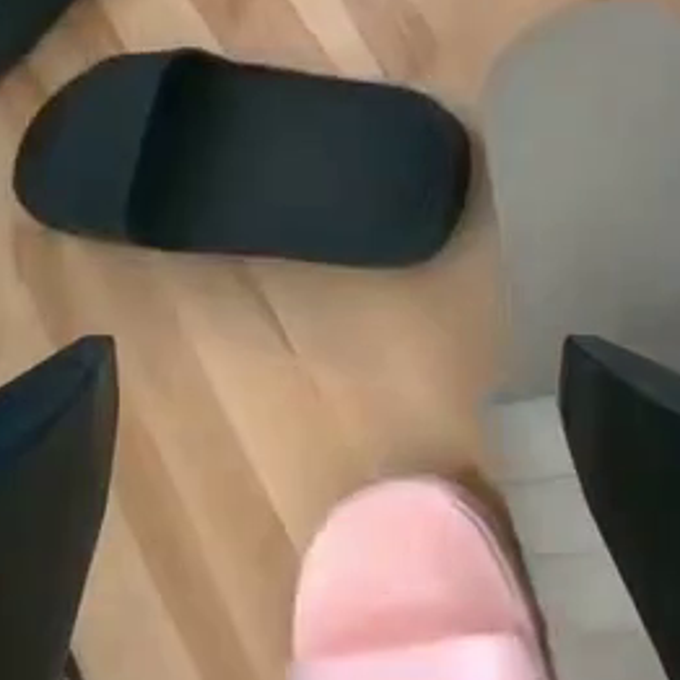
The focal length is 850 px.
[request] Check whether the black slide at column 208, row 154 measures more than 10 cm from side to side.
[reply] no
[request] Need depth of the black slide at column 208, row 154 from the camera. (Unit: centimetres)
[reply] 38.3 cm
